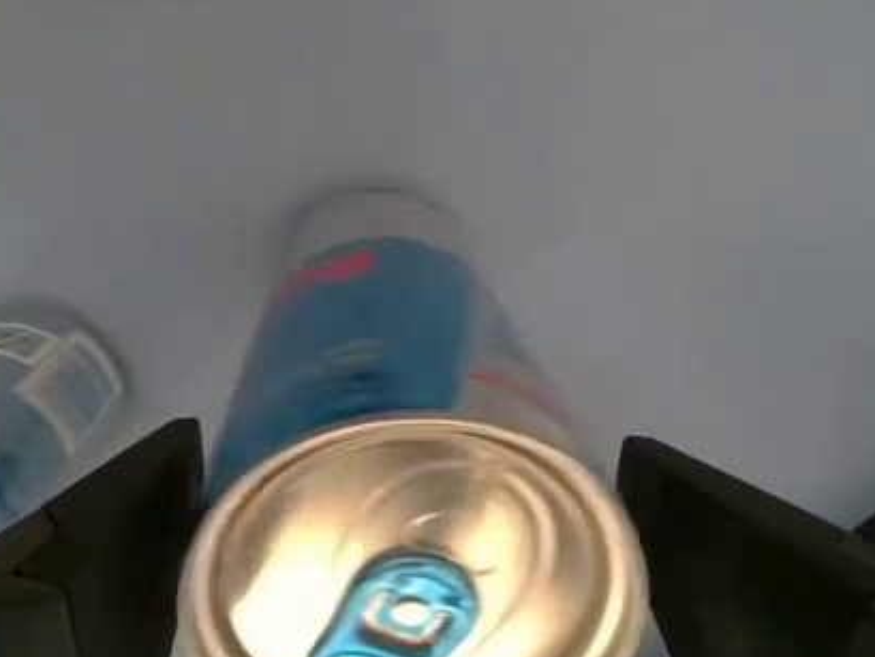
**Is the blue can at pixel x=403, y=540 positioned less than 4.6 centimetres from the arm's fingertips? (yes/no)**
Yes.

